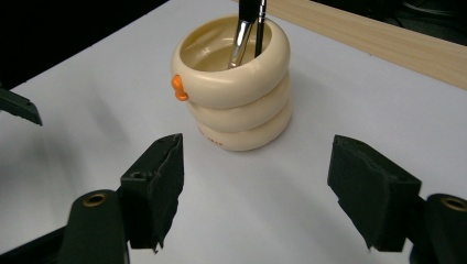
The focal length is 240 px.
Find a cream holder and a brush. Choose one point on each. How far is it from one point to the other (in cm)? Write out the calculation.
Cream holder: at (239, 103), depth ≈ 18.7 cm
Brush: at (242, 35), depth ≈ 20.8 cm
Offset in the image plane ≈ 6.2 cm
Depth offset = 20.8 - 18.7 = 2.1 cm
Total distance = sqrt(offset in the image plane^2 + depth offset^2) = sqrt(6.2^2 + 2.1^2) = 6.5 cm
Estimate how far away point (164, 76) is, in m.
0.352
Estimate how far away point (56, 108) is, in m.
0.368
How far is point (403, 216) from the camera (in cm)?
6.8
